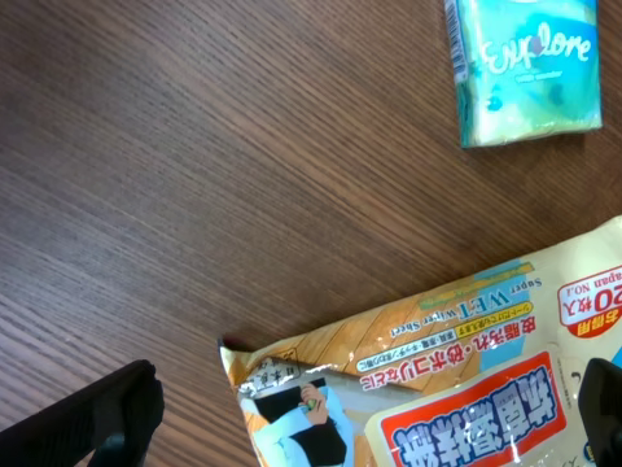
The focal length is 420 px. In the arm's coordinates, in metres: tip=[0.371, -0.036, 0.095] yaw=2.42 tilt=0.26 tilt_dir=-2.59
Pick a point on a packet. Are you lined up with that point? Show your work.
Packet: at (524, 40)
Going straight down, the gripper lands at: (351, 258)
Error right in the picture ≈ 0.063 m
Error up in the picture ≈ 0.092 m
Picture right, in the arm's axes = (cos(yaw), sin(yaw)) = (cos(2.42), sin(2.42)) = (-0.751, 0.661)
Picture up, in the arm's axes = (-sin(yaw), cos(yaw)) = (-0.661, -0.751)
Move = error right × picture right + error up × picture up = 0.063 × (-0.751, 0.661) + 0.092 × (-0.661, -0.751) = (-0.108, -0.027) m
New position = tip + move = (0.371, -0.036) + (-0.108, -0.027) = (0.263, -0.063) m
Length of the move = √((-0.108)² + (-0.027)²) = 0.111 m
Lined up (within 0.02 m)? 0.111 ≥ 0.02, so no
